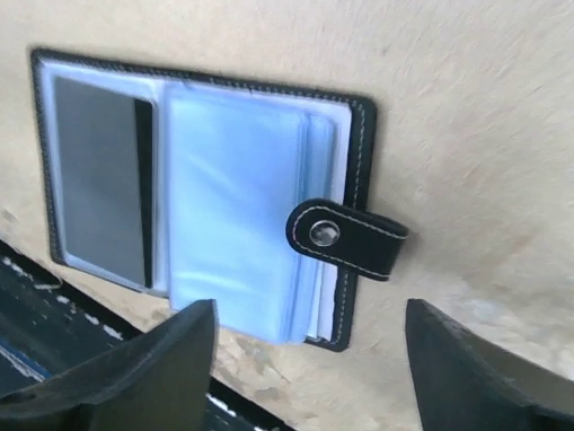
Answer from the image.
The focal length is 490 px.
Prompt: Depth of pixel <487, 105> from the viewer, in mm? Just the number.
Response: 149

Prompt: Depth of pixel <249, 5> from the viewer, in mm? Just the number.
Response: 172

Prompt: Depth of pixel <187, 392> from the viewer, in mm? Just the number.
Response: 117

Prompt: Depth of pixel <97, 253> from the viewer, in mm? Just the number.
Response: 234

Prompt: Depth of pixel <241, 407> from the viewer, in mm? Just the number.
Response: 241

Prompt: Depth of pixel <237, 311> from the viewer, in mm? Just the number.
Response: 203

